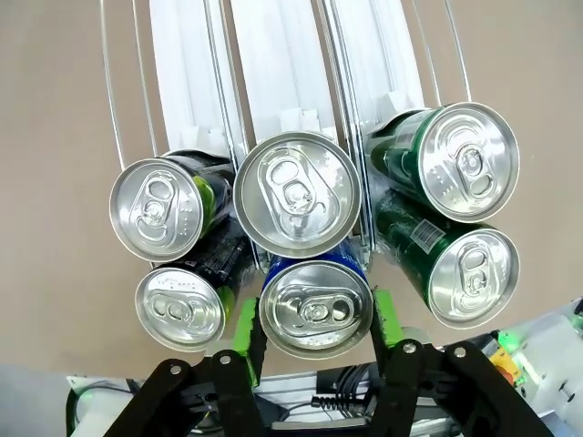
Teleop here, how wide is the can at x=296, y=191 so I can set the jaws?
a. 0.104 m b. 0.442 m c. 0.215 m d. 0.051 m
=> d. 0.051 m
